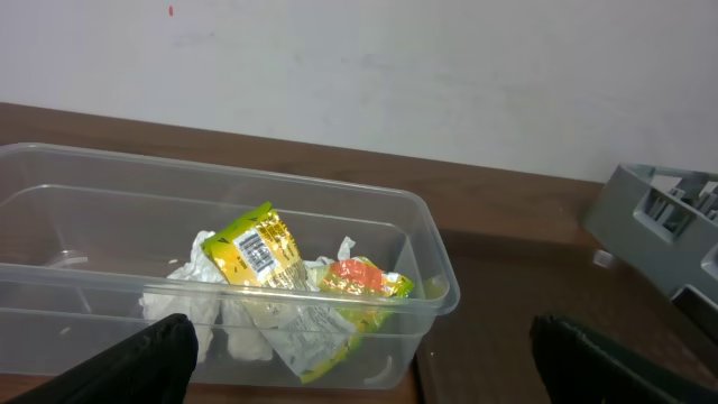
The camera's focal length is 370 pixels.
farther-by the point at (x=607, y=145) vs the point at (x=165, y=257) (cm):
32.8
depth reading for the point at (x=458, y=157) (cm):
64.5
the point at (x=56, y=35) z-depth (cm):
50.1
estimated depth of the tub @ (x=102, y=226) (cm):
30.6
distance from the point at (x=458, y=157) to the tub @ (x=102, y=226) (cm):
52.7
lens-to-point at (x=296, y=311) distance (cm):
20.5
